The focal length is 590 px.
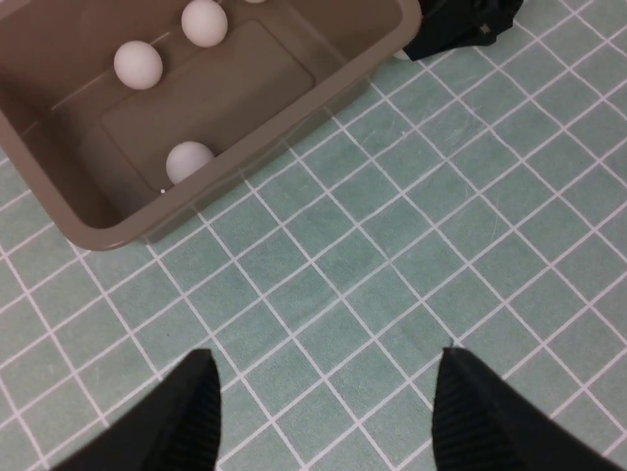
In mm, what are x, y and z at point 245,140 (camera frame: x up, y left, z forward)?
(64, 46, 398)

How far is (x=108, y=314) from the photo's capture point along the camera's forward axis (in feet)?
1.463

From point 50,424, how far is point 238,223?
19.9 centimetres

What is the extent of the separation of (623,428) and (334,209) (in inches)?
10.25

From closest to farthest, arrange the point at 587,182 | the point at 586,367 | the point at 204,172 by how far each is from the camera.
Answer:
the point at 204,172 < the point at 586,367 < the point at 587,182

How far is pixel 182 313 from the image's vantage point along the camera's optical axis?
0.445 metres

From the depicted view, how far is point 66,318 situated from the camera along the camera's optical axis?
44.6 cm

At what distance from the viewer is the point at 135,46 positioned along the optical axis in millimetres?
495

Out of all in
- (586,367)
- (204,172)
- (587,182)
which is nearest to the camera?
(204,172)

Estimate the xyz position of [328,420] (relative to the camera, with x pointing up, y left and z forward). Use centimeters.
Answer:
(-13.0, -1.0, 41.4)

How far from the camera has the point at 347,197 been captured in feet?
1.581

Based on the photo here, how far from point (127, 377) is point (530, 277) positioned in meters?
0.310

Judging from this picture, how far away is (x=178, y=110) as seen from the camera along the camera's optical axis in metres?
0.515

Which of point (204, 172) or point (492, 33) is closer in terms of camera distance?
point (204, 172)

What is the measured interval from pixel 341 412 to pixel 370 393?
0.082 feet

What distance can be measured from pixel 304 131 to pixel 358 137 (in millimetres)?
48

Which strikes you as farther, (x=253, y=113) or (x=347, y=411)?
(x=253, y=113)

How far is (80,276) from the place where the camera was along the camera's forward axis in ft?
1.503

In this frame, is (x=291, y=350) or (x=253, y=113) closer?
(x=291, y=350)

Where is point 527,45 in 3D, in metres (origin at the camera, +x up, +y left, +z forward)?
(0.172, -0.193, 0.538)

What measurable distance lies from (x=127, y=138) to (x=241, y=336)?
7.93 inches

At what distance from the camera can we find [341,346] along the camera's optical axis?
1.424 feet

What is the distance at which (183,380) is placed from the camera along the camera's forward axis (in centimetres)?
9.9
